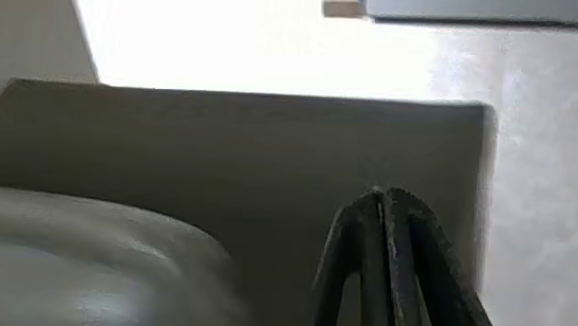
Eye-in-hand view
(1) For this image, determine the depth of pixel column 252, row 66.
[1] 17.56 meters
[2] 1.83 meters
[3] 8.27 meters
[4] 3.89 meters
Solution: [2] 1.83 meters
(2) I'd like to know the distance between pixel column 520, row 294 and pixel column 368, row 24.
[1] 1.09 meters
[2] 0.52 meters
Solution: [1] 1.09 meters
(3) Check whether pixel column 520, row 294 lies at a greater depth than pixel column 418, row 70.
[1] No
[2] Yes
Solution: [1] No
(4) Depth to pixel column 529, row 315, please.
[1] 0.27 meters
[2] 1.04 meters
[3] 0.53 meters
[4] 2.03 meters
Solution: [2] 1.04 meters
